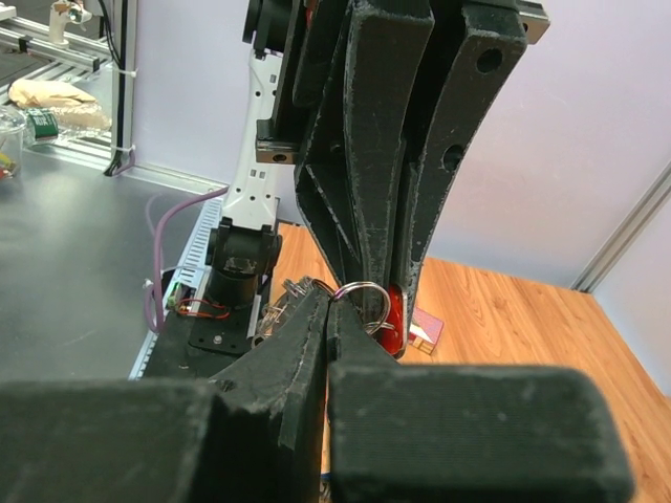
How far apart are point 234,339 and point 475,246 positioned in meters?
0.588

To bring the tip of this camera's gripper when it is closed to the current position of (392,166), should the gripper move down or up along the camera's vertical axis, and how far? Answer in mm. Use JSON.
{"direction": "up", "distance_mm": 45}

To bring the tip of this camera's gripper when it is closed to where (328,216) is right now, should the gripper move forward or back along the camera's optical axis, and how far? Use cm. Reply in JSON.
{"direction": "forward", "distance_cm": 4.1}

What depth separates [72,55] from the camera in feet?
3.607

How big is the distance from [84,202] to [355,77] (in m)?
0.717

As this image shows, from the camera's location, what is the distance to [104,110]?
3.072 ft

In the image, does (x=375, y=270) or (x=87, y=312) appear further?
(x=87, y=312)

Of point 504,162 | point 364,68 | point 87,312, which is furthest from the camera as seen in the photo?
point 504,162

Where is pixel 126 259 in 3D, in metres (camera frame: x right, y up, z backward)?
(-0.298, -0.011, -0.648)

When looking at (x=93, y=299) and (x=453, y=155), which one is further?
(x=93, y=299)

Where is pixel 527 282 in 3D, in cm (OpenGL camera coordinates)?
(40.8, -6.6, -94.1)

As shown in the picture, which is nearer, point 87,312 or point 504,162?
point 87,312

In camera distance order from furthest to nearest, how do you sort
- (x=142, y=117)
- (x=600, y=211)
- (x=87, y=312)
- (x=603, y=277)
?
(x=603, y=277) → (x=600, y=211) → (x=142, y=117) → (x=87, y=312)

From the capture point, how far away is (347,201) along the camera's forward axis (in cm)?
17.3

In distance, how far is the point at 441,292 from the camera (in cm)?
81.1

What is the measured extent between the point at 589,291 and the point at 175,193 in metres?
0.912

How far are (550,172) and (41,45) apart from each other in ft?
3.927

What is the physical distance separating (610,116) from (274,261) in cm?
67.5

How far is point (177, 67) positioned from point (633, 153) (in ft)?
2.786

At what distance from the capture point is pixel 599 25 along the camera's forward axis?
0.711m

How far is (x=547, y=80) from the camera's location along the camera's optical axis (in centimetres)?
76.1

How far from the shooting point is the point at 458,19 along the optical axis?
0.407 ft

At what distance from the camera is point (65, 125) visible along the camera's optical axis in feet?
2.794

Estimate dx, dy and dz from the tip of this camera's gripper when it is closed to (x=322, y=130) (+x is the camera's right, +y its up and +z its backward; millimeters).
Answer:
(-3, 60, -11)

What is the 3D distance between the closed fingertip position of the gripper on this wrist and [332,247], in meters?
0.043

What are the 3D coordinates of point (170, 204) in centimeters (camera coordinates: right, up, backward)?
(-28.4, 8.0, -78.1)

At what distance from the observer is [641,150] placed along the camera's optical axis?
83.8 centimetres
